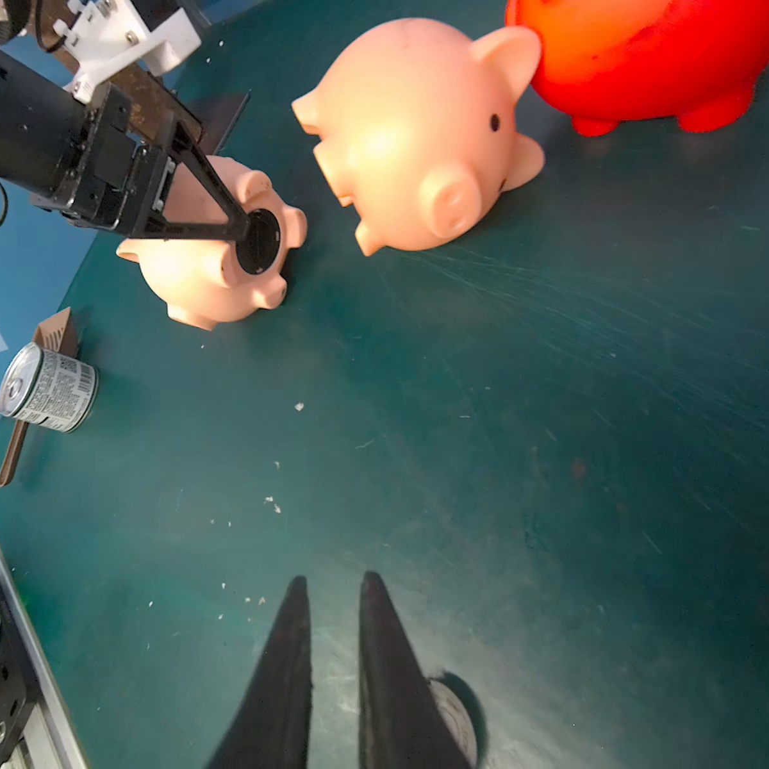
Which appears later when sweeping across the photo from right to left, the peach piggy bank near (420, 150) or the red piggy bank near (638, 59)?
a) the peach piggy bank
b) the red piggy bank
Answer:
a) the peach piggy bank
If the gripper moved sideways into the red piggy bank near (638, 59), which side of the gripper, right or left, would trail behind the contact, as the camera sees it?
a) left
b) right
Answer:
a) left
